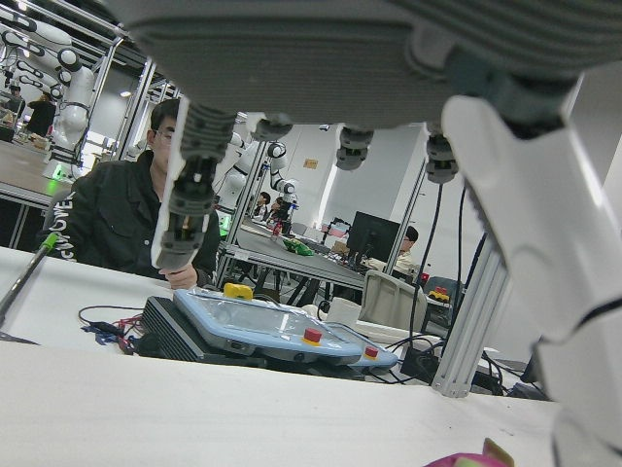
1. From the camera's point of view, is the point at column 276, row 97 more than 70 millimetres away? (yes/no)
yes
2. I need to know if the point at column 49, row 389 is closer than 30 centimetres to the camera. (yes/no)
no
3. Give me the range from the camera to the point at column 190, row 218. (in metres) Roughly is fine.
0.17 metres
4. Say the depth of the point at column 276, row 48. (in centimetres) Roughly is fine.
9 centimetres
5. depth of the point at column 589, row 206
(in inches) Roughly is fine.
3 inches
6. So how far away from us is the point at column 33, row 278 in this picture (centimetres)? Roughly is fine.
89 centimetres
